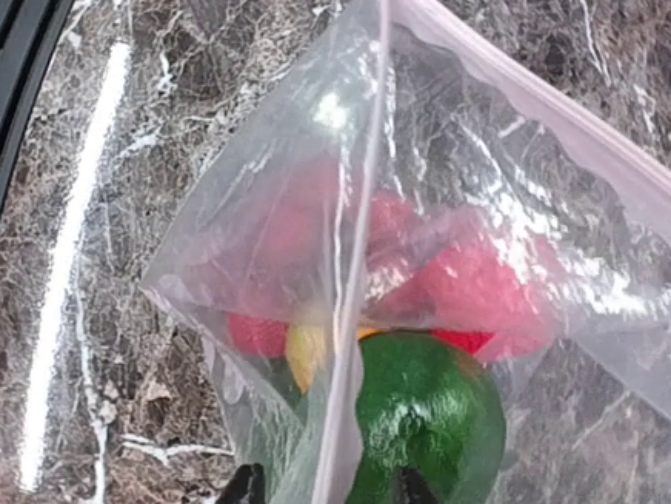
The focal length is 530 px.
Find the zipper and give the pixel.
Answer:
(357, 253)

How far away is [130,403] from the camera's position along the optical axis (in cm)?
29.7

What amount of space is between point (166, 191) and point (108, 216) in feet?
0.131

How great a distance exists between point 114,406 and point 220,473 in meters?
0.077

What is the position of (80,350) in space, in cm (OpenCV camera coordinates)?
(-15.5, 6.2, 29.3)

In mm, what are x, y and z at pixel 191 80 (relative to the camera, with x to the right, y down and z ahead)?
(-94, -111, 323)

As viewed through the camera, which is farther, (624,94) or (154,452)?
(624,94)

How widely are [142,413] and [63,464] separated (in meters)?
0.065

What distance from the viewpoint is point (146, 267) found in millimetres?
305

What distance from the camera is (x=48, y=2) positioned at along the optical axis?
1.002ft

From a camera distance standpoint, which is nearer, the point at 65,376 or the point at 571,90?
the point at 65,376

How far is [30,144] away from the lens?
297mm

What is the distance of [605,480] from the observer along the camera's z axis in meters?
0.368

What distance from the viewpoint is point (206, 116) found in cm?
32.3

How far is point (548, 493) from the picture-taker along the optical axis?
35.4 centimetres

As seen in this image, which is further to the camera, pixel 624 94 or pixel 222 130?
pixel 624 94

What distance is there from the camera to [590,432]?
36.6cm

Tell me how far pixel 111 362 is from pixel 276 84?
20.6 centimetres
